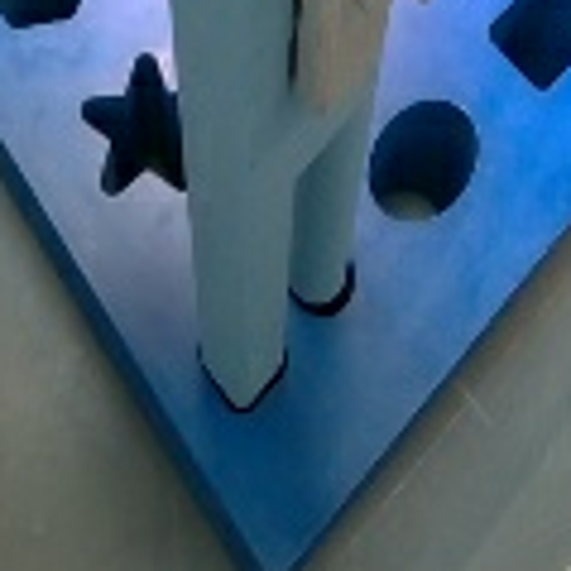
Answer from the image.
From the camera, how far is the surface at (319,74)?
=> Roughly 5.4 inches
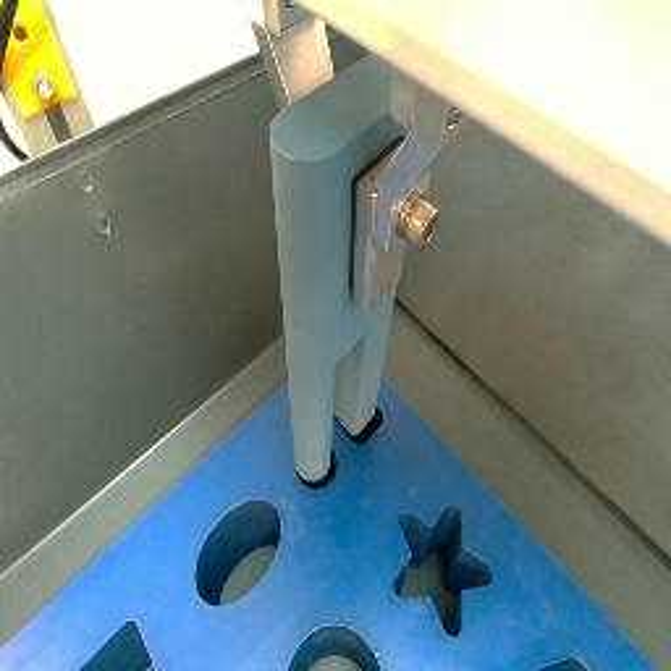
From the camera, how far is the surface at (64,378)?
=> Roughly 9.4 inches
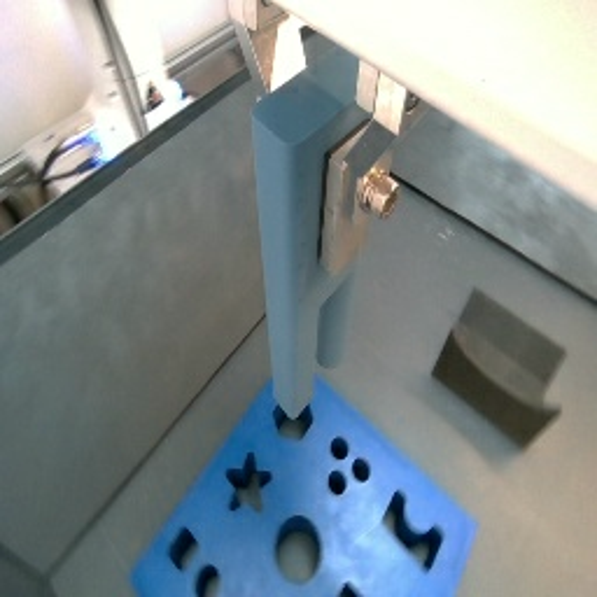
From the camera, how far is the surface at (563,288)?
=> Roughly 20.9 inches
